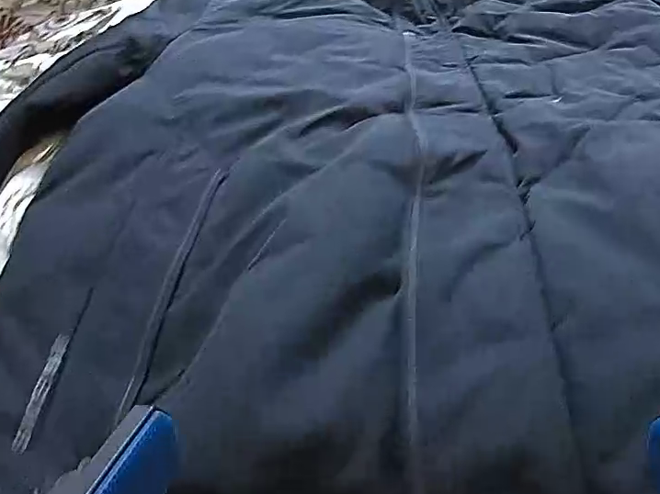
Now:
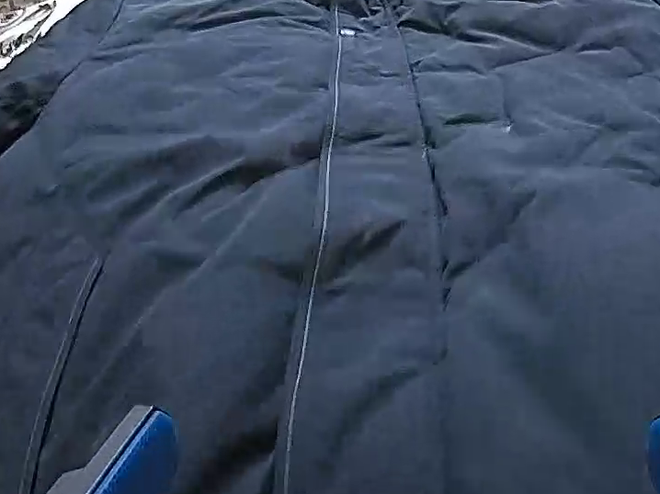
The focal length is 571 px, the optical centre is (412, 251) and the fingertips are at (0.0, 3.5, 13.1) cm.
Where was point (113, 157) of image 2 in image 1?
[228, 97]
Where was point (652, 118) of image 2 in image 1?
out of view
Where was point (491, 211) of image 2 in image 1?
[554, 142]
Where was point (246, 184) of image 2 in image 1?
[348, 123]
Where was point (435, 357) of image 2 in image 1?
[523, 230]
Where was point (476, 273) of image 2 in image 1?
[546, 182]
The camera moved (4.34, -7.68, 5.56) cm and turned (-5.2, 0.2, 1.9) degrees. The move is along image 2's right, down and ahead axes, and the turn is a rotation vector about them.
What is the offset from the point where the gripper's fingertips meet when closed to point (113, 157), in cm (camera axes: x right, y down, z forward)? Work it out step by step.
In image 1: (228, 97)
Lens distortion: large, but it mostly cancels out here
Corrected for the turn = (228, 97) rotated by (5.2, -0.2, -1.9) degrees = (214, 46)
Parallax in y = 46 - 157 = -111 px
Pixels from centre = 46 - 251 = -205 px
Depth = (focal length × move down - pixels from centre × move ahead) / parallax = (571 × (-7.68) - (-205) × 5.56) / (-111) = (-4385.28 - (-1139.8)) / (-111) = -3245.48 / (-111) = 29.2 cm
Right of the camera ≈ -17.1 cm
Down from the camera ≈ -5.5 cm
From the fingertips = (right, down, depth) - fingertips = (-17.1, -5.5, 29.2) - (0.0, 3.5, 13.1) = (-17.1, -9.0, 16.1) cm
Between the fingers? no
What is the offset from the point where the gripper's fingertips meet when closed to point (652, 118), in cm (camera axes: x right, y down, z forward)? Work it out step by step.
In image 1: out of view, so can't triangulate
Depth ≈ 29.4 cm
Right of the camera ≈ 13.5 cm
Down from the camera ≈ -7.5 cm
From the fingertips = (right, down, depth) - fingertips = (13.5, -7.5, 29.4) - (0.0, 3.5, 13.1) = (13.5, -11.0, 16.3) cm
Between the fingers? no
